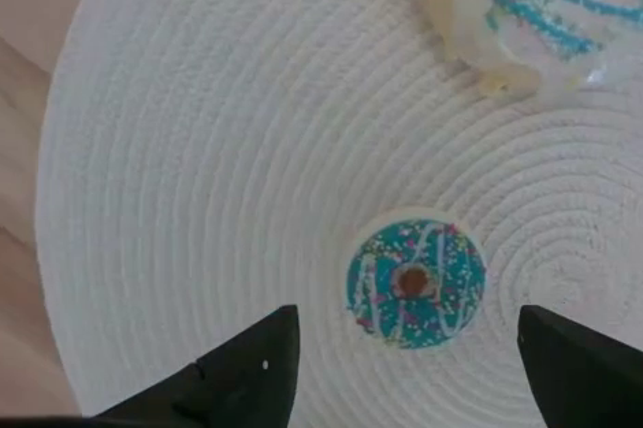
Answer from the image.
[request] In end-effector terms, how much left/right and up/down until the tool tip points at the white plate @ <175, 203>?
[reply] Left 7.6 centimeters, up 1.7 centimeters.
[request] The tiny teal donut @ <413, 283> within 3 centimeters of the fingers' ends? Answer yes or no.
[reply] No.
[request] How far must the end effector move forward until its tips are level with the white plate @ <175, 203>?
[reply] Around 5.1 centimeters.
